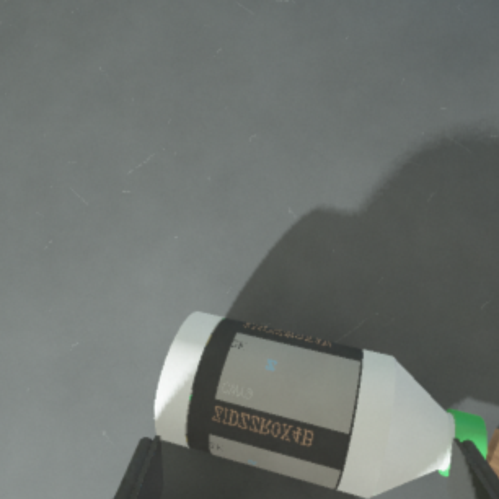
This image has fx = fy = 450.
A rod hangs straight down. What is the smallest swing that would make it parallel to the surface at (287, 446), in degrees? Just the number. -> 62
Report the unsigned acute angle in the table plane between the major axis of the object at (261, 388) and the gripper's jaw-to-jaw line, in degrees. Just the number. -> 13
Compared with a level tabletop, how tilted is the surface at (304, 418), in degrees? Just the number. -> 4
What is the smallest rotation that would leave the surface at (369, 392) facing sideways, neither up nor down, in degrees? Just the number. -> 63
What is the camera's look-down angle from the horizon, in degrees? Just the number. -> 73
